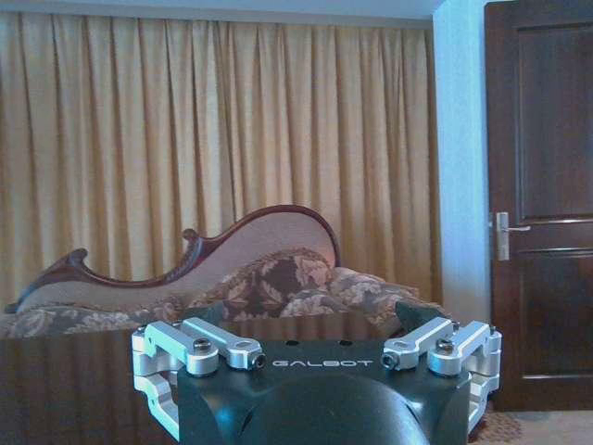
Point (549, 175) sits 1.74 m from the camera.
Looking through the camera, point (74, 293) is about 1.77 m away.
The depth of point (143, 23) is 2.35 m.
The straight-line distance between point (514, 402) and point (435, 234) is 1.23 m.
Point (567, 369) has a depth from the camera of 1.78 m.
